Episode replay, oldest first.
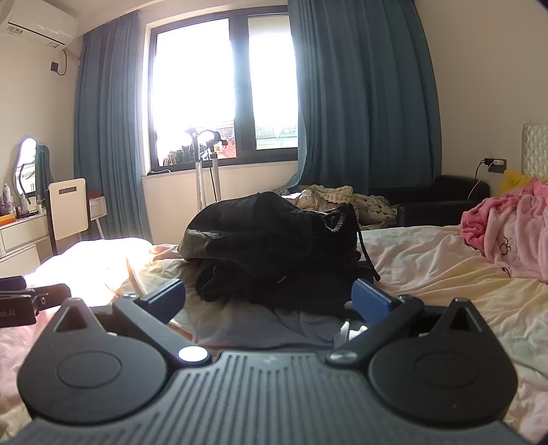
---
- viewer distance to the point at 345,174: 1.75 m
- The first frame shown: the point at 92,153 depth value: 1.76 m
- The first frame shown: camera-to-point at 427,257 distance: 0.56 m
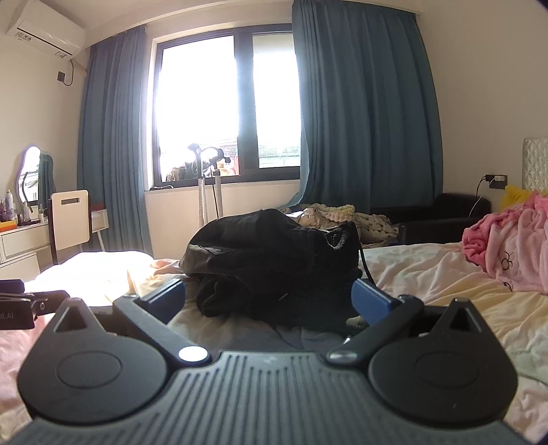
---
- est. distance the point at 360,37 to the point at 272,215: 1.97 m
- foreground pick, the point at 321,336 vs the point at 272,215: the point at 321,336
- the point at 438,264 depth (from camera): 0.58 m
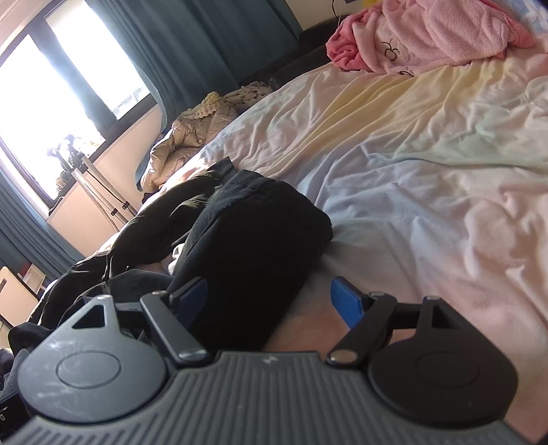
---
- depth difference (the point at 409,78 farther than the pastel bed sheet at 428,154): 0.17 m
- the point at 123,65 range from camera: 1.35 m
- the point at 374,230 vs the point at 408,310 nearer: the point at 408,310
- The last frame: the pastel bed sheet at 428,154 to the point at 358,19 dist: 0.52 m
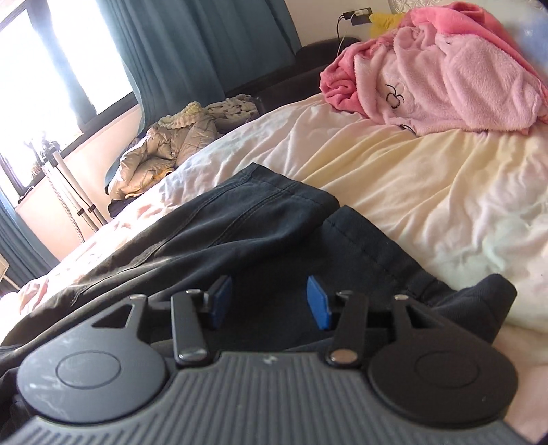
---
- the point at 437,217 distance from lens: 0.22 m
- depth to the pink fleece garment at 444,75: 0.29 m
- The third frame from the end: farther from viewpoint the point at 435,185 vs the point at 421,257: the point at 435,185
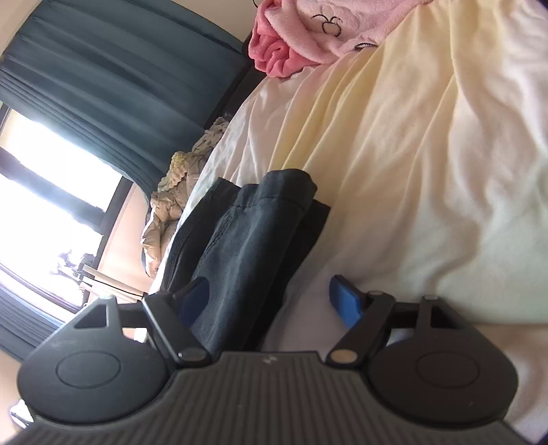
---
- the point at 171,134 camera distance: 1.43 m
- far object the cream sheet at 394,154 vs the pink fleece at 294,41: the pink fleece
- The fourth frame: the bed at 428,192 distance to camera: 0.26 m
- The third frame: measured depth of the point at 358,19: 0.49 m
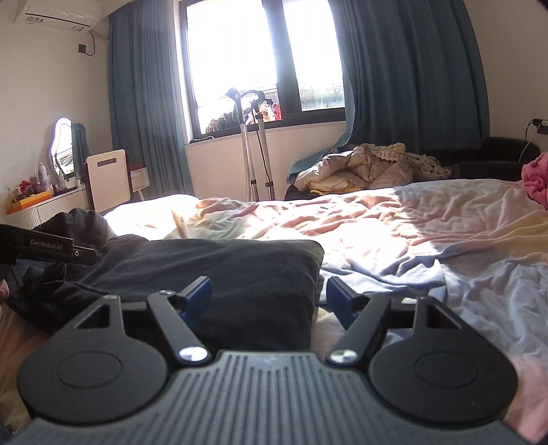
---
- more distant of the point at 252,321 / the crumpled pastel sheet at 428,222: the crumpled pastel sheet at 428,222
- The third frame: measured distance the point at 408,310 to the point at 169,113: 1.62 m
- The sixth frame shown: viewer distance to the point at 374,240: 0.40 m
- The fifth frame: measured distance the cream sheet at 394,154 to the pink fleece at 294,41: 0.30 m
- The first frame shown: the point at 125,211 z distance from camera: 1.84 m
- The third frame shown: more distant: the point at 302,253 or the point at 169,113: the point at 169,113
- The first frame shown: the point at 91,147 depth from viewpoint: 1.74 m
